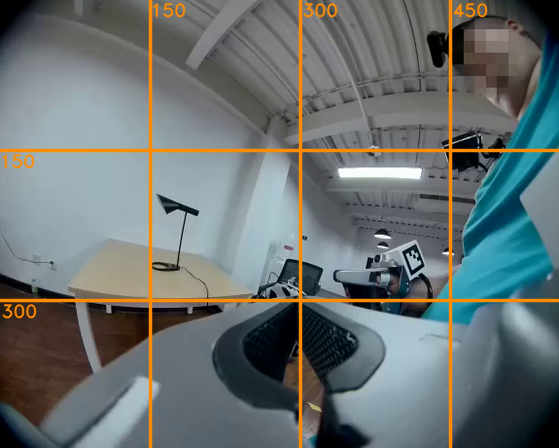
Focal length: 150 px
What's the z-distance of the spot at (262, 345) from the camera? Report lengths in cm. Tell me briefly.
Depth: 6.8 centimeters.
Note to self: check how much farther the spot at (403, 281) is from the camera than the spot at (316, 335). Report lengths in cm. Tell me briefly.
by 16.5 centimeters
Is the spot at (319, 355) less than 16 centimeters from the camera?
yes
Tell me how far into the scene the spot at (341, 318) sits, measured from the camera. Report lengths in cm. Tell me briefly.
Around 6.8 centimeters.
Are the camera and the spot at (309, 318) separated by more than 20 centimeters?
no
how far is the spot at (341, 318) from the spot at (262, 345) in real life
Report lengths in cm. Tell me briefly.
4.6 centimeters or so.
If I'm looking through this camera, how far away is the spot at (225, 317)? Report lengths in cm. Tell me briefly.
Around 7.4 centimeters.
